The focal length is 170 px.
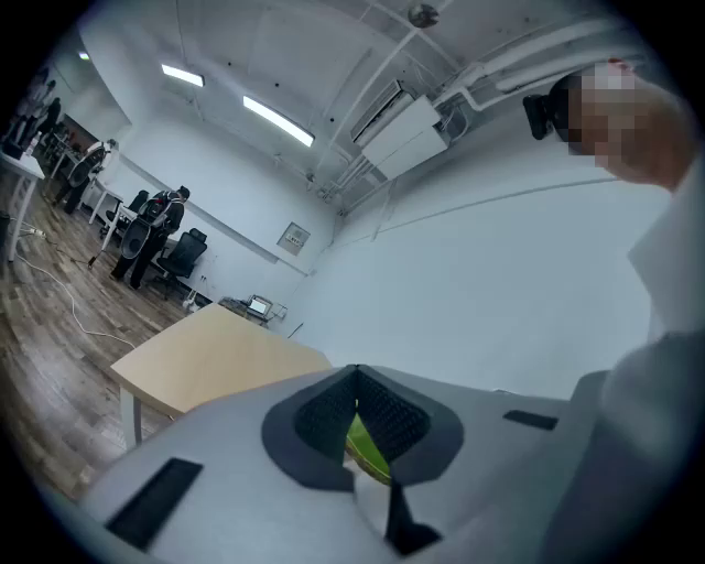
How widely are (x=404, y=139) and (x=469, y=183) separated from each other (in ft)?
2.615

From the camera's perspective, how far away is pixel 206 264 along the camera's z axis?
251.5 cm

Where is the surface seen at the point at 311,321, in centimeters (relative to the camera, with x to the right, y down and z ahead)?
(-52.7, 48.9, 206.5)

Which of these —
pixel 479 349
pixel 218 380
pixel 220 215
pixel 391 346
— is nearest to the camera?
pixel 218 380

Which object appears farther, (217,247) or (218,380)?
(217,247)

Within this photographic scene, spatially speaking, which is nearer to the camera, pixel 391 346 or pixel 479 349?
pixel 479 349

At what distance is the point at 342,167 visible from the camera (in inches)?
98.33

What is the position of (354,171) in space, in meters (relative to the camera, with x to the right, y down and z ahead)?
(0.027, -1.734, 2.293)

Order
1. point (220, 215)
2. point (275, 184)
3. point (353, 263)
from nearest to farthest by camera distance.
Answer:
point (353, 263)
point (220, 215)
point (275, 184)

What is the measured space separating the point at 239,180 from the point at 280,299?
250.9 centimetres

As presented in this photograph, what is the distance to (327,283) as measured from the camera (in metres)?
2.308

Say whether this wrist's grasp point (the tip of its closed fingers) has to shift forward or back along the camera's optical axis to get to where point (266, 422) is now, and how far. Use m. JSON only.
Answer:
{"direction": "back", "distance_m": 0.039}

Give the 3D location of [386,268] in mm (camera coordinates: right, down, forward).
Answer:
(281, -123, 1367)

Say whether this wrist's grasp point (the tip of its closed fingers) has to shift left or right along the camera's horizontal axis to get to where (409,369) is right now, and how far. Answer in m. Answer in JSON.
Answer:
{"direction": "right", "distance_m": 0.269}

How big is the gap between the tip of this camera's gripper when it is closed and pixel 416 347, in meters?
0.784

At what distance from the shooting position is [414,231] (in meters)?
1.299

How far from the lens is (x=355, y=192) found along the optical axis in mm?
2893

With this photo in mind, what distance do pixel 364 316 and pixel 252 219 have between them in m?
2.897

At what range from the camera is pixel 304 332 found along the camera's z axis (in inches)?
81.20

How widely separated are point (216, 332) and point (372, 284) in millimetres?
1141

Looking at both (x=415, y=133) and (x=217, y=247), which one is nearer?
(x=415, y=133)

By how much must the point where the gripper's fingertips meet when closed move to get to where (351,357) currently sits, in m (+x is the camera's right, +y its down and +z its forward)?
(-0.011, 0.471, 1.000)

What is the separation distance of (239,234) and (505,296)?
12.056 feet

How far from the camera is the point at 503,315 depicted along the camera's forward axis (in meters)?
0.514

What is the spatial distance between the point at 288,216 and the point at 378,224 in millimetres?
2090

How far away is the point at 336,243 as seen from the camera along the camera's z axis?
119.67 inches

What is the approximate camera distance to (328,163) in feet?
8.187
